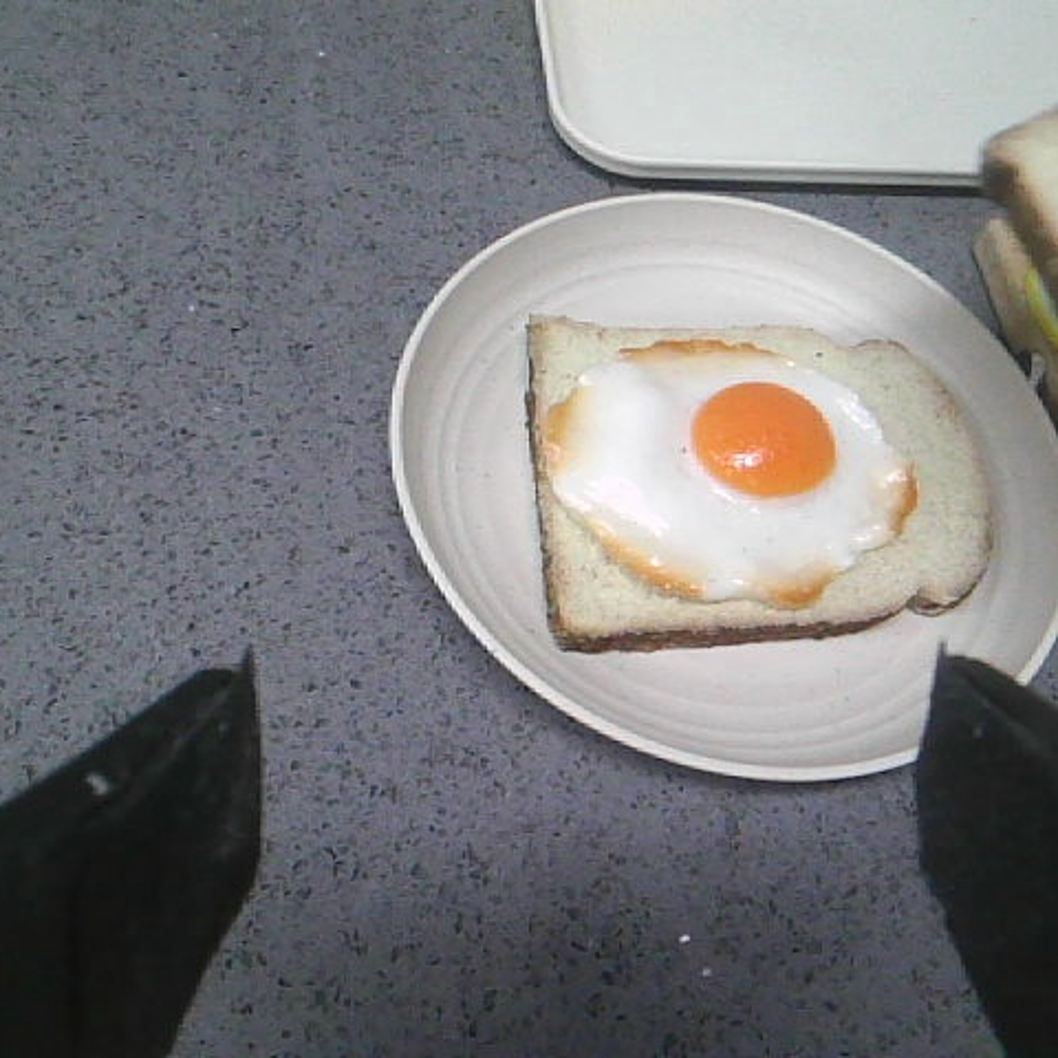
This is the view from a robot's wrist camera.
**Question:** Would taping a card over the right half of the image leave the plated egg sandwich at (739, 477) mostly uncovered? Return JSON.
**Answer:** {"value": "no"}

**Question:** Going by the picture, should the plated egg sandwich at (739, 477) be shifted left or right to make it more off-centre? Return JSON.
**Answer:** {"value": "right"}

